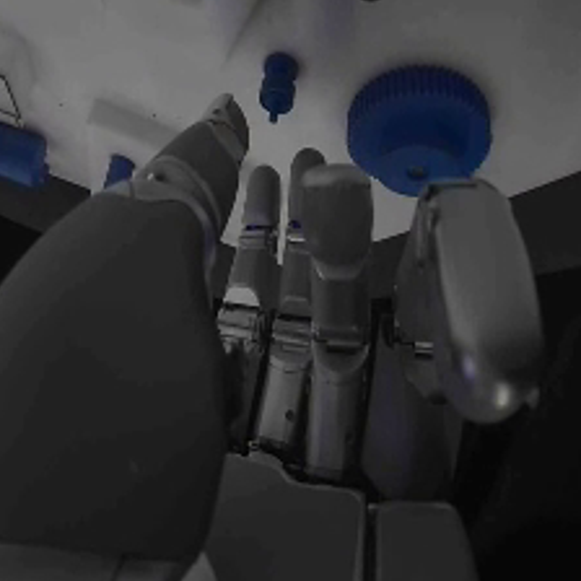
Determine whether point (351, 27) or point (351, 102) is closer to the camera.
point (351, 27)
Work out how far the small blue peg near (278, 86) is from the round blue knob near (424, 123).
2.1 inches
Tell me how far into the scene the round blue knob near (424, 123) sits, measured from the camera.
4.7 inches
Which lies at the greater depth: the small blue peg near (278, 86) or point (437, 11)?
the small blue peg near (278, 86)
What's the distance to point (263, 40) from the camera position?
4.5 inches
